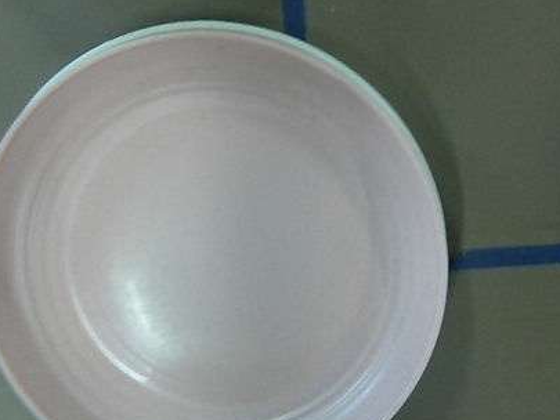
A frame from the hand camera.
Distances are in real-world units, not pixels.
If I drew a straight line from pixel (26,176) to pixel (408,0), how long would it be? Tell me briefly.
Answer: Estimated: 19.9cm.
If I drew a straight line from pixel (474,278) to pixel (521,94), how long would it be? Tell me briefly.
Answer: Estimated: 9.5cm.
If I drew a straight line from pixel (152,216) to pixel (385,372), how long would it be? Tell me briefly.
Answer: Estimated: 13.9cm.
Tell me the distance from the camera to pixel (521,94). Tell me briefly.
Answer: 30.7cm or so.
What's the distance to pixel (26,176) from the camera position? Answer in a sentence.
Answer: The camera is 30.8cm from pixel (26,176).
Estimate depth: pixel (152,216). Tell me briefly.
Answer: 32.3cm, roughly.
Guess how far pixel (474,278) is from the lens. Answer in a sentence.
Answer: It's 32.6cm away.
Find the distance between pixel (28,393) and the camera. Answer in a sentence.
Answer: That's 31.7cm.
